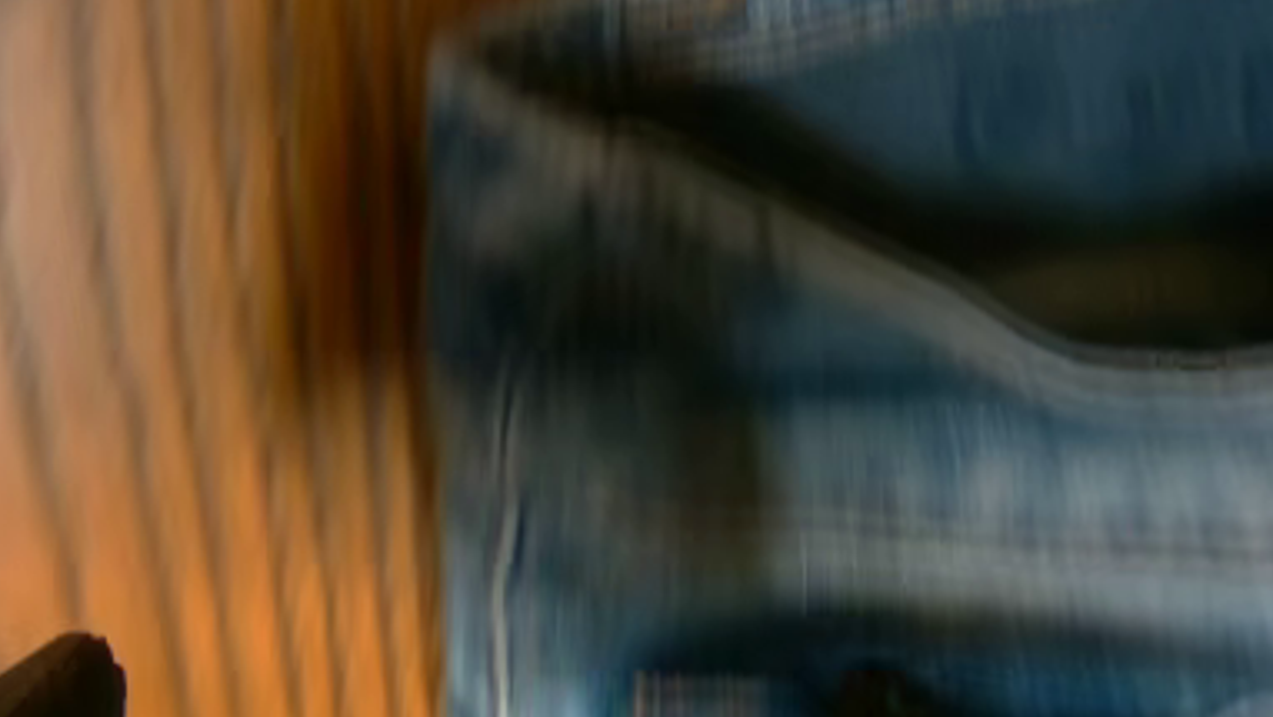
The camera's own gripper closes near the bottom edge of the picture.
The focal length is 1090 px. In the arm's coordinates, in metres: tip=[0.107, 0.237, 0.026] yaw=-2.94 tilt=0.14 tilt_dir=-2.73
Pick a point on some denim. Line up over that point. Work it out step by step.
Denim: at (988, 208)
Going straight down, the gripper lands at: (435, 473)
Offset right in the picture ≈ 0.059 m
Offset up in the picture ≈ 0.033 m
Picture right, in the arm's axes = (cos(yaw), sin(yaw)) = (cos(-2.94), sin(-2.94)) = (-0.980, -0.200)
Picture up, in the arm's axes = (-sin(yaw), cos(yaw)) = (0.200, -0.980)
Move = offset right × picture right + offset up × picture up = 0.059 × (-0.980, -0.200) + 0.033 × (0.200, -0.980) = (-0.051, -0.044) m
Goal = tip + move = (0.107, 0.237) + (-0.051, -0.044) = (0.056, 0.193) m
Distance to move = √((-0.051)² + (-0.044)²) = 0.067 m
Lined up already (within 0.02 m)? 0.067 ≥ 0.02, so no
